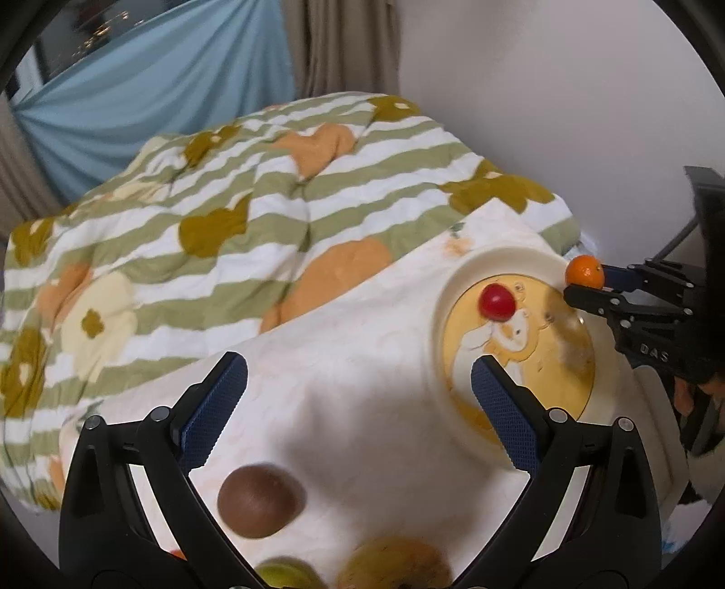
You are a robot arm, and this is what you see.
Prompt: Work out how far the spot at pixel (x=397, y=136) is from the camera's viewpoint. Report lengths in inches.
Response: approx. 27.7 in

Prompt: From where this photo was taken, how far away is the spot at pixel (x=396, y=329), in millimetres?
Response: approx. 228 mm

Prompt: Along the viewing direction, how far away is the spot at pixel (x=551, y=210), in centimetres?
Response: approx. 42.3 cm

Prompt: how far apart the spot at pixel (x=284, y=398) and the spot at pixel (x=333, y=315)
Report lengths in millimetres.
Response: approx. 87 mm

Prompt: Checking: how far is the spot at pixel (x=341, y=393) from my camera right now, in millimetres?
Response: approx. 200 mm

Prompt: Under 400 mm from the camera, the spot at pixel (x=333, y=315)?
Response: yes

